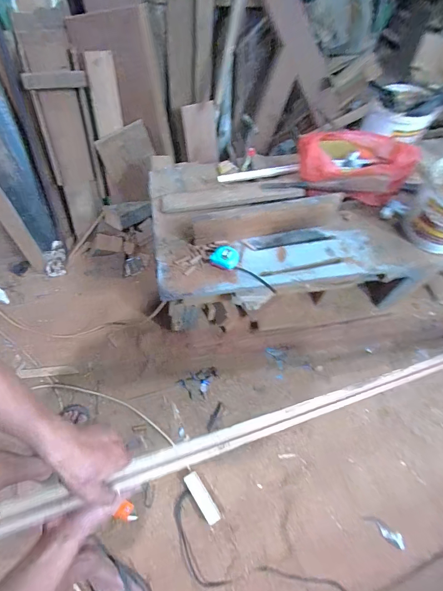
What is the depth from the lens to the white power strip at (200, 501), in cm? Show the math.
Edges: (187, 473), (216, 523)
True size parallel to the image plane ≈ 19.0 cm
Size in the image = √((216 - 187)² + (523 - 473)²) = 58 px
Focal length ≈ 320 px
Depth = focal length · true size / size in the image = 320 · 19.0 / 58 = 104.8 cm
